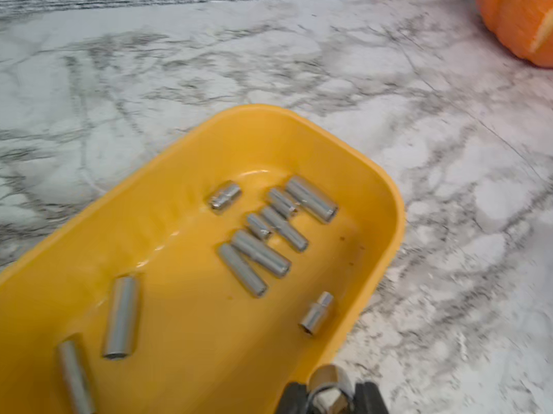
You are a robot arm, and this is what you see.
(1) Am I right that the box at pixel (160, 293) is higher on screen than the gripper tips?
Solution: yes
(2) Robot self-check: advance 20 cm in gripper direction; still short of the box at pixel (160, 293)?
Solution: no
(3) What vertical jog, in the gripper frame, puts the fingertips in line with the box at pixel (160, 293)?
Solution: 7.1 cm down
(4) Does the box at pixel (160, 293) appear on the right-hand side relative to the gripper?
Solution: no
